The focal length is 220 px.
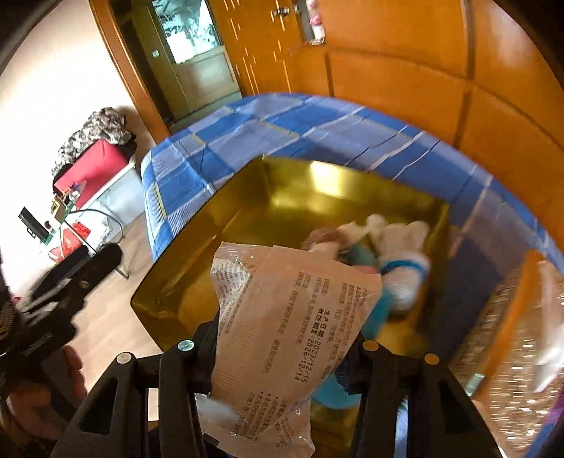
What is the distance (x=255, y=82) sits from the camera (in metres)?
1.330

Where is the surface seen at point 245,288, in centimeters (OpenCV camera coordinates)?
(-1.3, 1.7, 8.8)

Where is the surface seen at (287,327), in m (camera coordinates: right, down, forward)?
(0.004, 0.031, 0.080)

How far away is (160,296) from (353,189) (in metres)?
0.285

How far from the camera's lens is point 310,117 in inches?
17.78

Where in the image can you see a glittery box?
(504, 352)

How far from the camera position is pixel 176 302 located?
9.87 inches

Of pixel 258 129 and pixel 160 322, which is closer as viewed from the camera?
pixel 160 322

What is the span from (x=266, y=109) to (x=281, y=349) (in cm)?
63.4

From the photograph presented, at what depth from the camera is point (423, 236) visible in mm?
195

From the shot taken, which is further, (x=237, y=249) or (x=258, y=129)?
(x=258, y=129)

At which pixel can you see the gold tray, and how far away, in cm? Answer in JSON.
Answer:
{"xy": [197, 226], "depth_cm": 26.5}

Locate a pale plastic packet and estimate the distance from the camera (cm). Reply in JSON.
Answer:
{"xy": [282, 324], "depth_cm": 8.0}

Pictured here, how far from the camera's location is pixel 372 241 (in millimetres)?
217

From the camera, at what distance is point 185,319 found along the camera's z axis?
0.237 metres

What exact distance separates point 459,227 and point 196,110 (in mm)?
3581

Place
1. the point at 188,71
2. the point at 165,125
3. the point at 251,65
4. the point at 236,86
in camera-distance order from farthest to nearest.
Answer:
the point at 236,86 → the point at 188,71 → the point at 165,125 → the point at 251,65

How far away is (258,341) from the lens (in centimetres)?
7.7

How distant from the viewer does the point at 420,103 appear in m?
0.316

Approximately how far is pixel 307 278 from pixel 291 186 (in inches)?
9.93
